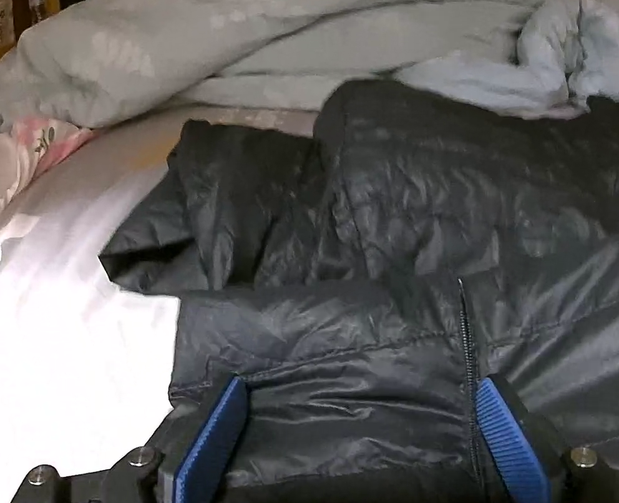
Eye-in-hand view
Can you estimate how far the sleeve seen at (210, 211) is from the surface at (183, 208)?
1. 26 mm
2. 45 mm
3. 15 mm
1

Judging from the image, how far is the crumpled light-blue duvet seen at (297, 30) from the dark navy puffer jacket seen at (485, 249)?
1. 278 mm
2. 468 mm
2

The crumpled light-blue duvet seen at (297, 30) is how far from the camera?
1. 484 mm
2. 775 mm
1

How far from the surface at (84, 462) is the surface at (607, 171)?
1. 1715 mm
2. 798 mm
3. 173 mm
4. 371 mm
4

